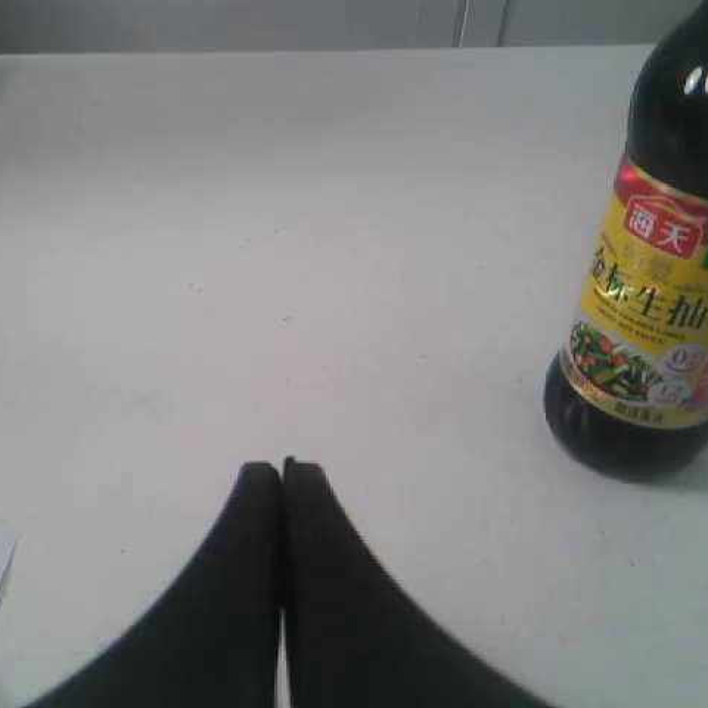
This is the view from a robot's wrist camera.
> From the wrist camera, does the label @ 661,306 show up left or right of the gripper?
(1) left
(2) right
2
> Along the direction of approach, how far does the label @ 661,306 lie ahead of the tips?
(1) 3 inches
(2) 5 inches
2
